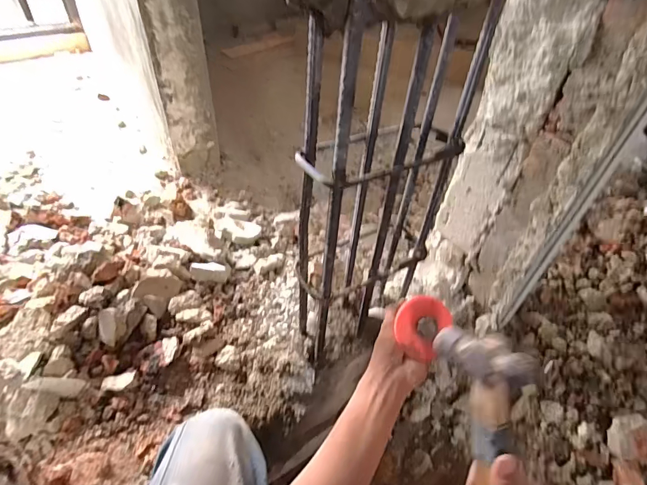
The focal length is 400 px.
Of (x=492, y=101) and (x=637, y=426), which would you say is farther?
(x=637, y=426)

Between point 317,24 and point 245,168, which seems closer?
point 317,24

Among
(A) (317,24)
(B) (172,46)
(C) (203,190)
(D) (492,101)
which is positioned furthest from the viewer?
(C) (203,190)

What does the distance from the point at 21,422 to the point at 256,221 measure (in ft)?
2.402

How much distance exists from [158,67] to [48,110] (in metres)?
0.855

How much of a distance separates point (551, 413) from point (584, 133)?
0.592m

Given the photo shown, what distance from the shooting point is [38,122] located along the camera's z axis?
1.575 meters

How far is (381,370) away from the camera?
0.478 meters

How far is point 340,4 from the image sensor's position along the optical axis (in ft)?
0.892

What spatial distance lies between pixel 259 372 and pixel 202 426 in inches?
6.32

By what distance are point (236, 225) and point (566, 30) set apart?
0.875 m

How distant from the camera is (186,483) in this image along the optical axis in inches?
20.54

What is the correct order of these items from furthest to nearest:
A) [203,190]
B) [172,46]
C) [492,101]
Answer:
[203,190]
[172,46]
[492,101]

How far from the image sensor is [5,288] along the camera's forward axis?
0.936 metres

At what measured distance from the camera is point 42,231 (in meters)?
1.120

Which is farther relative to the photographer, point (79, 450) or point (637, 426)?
point (637, 426)

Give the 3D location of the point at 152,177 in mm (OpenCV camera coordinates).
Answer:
(-579, -219, 1364)

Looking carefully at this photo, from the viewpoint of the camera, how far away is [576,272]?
945 millimetres

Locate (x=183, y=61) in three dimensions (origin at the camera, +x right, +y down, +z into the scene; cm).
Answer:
(-39.4, -50.9, 113.3)

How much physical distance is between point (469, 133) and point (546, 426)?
612 mm

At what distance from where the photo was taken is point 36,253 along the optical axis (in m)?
1.073

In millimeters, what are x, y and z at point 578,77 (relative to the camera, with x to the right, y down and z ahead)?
(321, -208, 496)

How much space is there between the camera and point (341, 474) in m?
0.394
